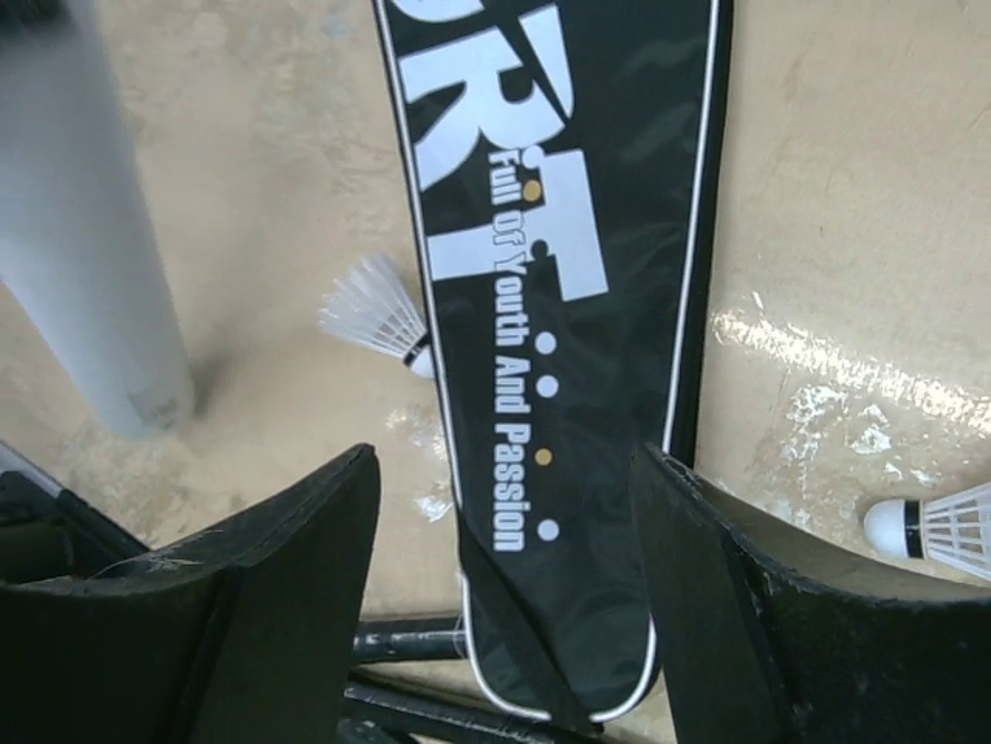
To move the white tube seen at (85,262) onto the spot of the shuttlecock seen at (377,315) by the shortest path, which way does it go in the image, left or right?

right

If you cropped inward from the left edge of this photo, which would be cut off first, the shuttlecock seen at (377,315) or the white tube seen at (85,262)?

the white tube

